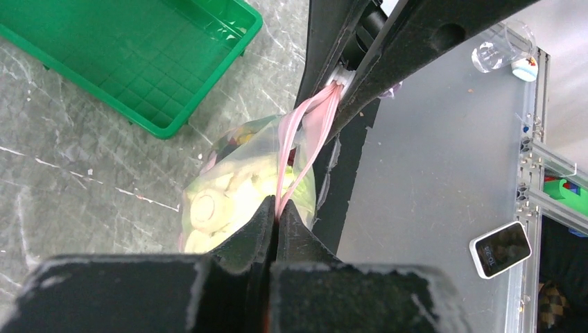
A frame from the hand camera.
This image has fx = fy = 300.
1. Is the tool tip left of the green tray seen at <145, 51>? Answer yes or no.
no
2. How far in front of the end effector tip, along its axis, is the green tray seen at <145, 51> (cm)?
33.7 cm
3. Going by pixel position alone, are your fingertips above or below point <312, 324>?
above
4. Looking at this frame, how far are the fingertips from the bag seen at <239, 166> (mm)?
73 mm
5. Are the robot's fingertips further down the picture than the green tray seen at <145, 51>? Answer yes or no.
yes
